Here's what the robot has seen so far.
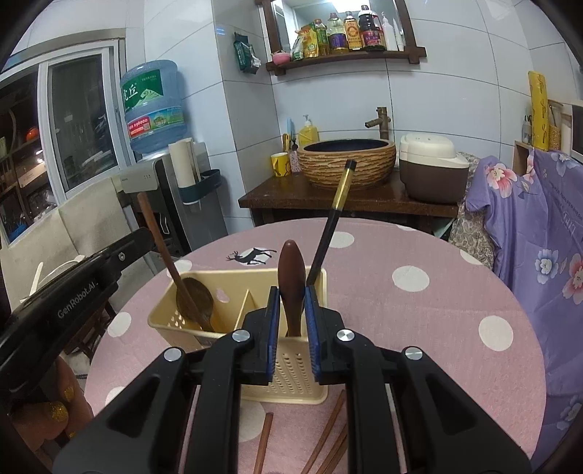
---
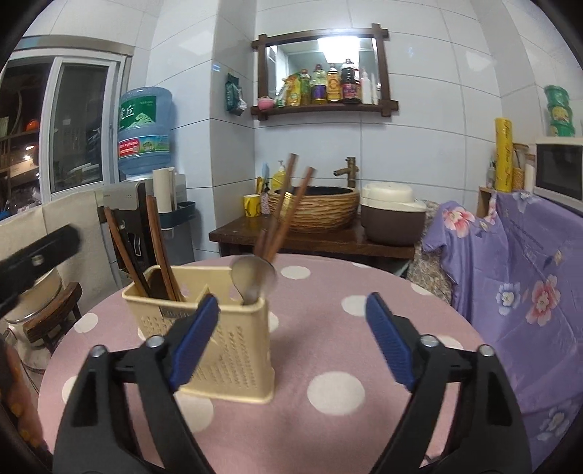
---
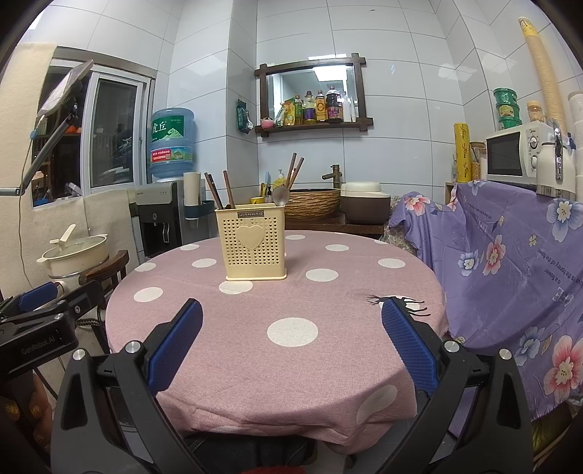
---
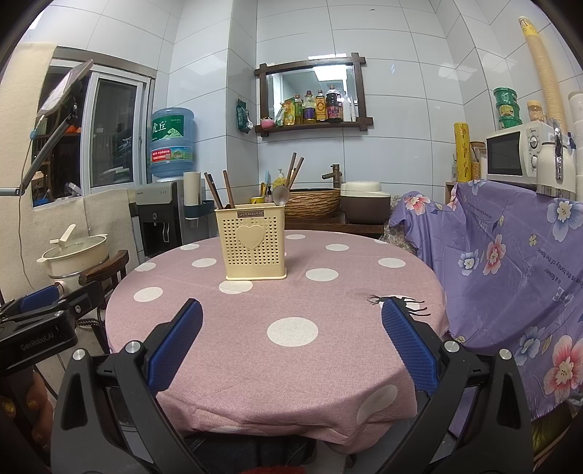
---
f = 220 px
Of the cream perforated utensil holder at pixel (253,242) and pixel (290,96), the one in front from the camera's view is the cream perforated utensil holder at pixel (253,242).
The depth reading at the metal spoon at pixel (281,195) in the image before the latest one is forty-four centimetres.
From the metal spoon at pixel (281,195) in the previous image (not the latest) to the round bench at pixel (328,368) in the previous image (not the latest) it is thirty-two centimetres.
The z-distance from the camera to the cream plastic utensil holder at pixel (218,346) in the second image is eighteen centimetres.
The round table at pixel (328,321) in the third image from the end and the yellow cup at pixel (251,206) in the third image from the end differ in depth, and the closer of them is the round table.
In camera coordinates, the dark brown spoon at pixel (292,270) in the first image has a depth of twelve centimetres.
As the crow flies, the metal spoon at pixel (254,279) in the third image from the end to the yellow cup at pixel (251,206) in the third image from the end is ninety-eight centimetres.
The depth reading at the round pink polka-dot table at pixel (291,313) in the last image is thirty-four centimetres.
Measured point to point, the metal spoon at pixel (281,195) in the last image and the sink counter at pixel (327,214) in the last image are seventy centimetres apart.
